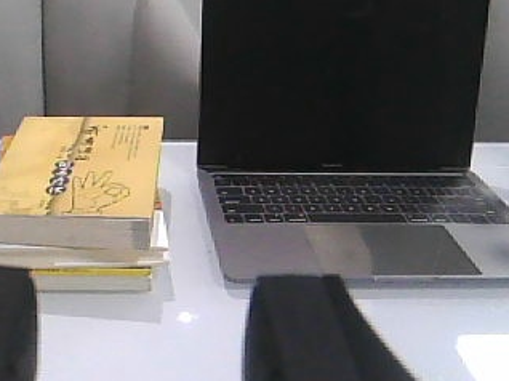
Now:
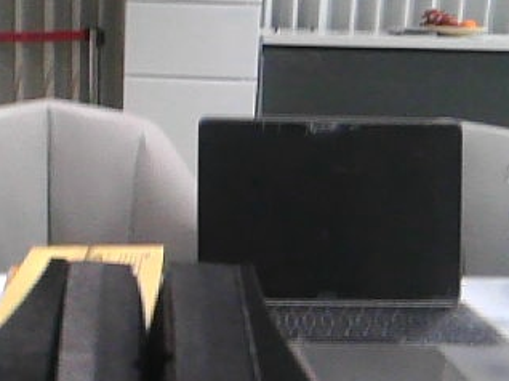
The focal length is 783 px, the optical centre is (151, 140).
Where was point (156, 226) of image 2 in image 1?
[155, 80]
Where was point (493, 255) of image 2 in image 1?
[508, 118]
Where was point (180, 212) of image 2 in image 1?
[181, 64]
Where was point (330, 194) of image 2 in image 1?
[342, 61]
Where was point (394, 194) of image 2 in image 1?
[411, 60]
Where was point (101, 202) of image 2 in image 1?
[98, 54]
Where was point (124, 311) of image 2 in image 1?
on the gripper
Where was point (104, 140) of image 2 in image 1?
out of view
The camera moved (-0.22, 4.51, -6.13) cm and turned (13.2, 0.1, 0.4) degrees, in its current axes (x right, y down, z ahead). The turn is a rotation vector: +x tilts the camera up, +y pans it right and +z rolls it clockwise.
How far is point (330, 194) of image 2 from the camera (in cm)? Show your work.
Same point in image 1: (342, 61)
Lens distortion: small
With the camera's turn undone = (342, 61) rotated by (-13.2, -0.1, -0.4) degrees = (341, 241)
Disparity in y = 241 − 194 = 47 px
Pixels from centre = 241 − 140 = 101 px
Depth = (focal length × move down − pixels from centre × move ahead) / disparity = (783 × 4.51 − 101 × (-6.13)) / 47 = (3531.33 − (-619.13)) / 47 = 4150.46 / 47 = 88.3 cm
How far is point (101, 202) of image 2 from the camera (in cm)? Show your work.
Same point in image 1: (98, 54)
Lens distortion: small
With the camera's turn undone = (98, 54) rotated by (-13.2, -0.1, -0.4) degrees = (97, 236)
Disparity in y = 236 − 202 = 34 px
Pixels from centre = 236 − 140 = 96 px
Depth = (focal length × move down − pixels from centre × move ahead) / disparity = (783 × 4.51 − 96 × (-6.13)) / 34 = (3531.33 − (-588.48)) / 34 = 4119.81 / 34 = 121.2 cm
